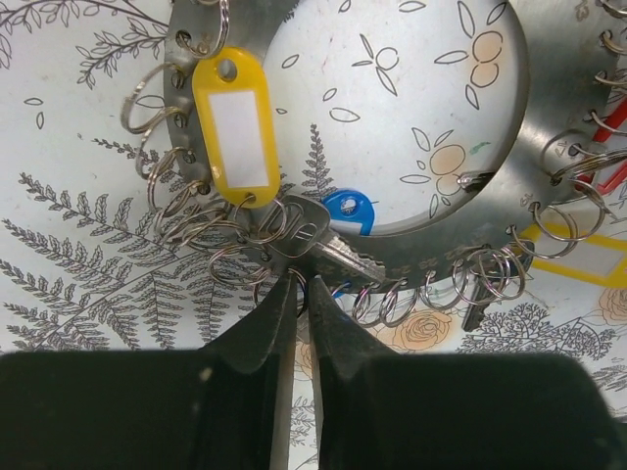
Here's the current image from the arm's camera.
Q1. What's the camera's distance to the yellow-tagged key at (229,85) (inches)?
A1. 4.1 in

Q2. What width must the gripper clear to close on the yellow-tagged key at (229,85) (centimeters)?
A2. 2.0 cm

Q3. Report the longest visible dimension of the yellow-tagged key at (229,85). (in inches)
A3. 1.8 in

